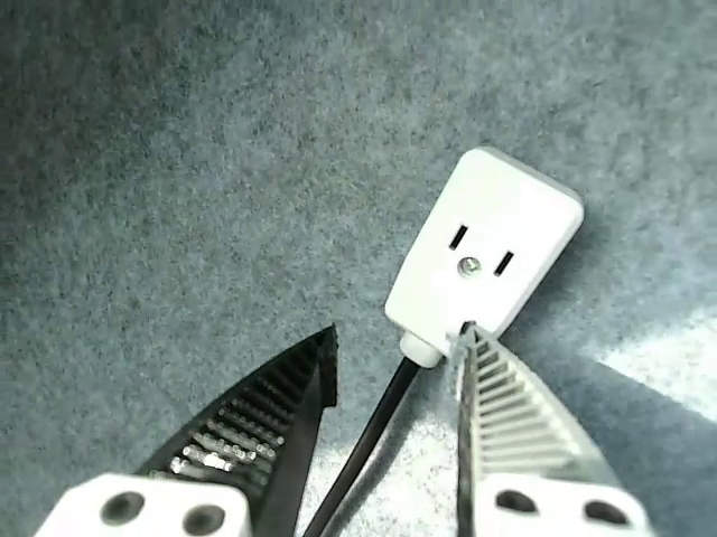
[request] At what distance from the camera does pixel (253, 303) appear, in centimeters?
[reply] 14.5
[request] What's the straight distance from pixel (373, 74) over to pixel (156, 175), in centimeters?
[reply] 7.2
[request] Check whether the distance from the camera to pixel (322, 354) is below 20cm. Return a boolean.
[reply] true
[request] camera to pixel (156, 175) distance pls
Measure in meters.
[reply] 0.151
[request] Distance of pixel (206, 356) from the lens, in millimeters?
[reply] 155
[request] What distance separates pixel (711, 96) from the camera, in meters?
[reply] 0.099
